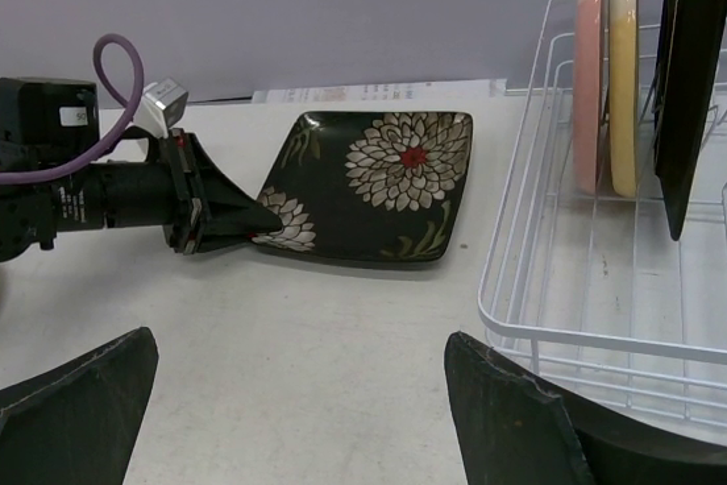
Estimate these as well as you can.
Which way should a virtual pan shift the view, right or left, so that the dish rack at (x=623, y=313) drifts toward the edge?
left
If you had to point to where the dish rack at (x=623, y=313) is, would you point left or right of centre?
right
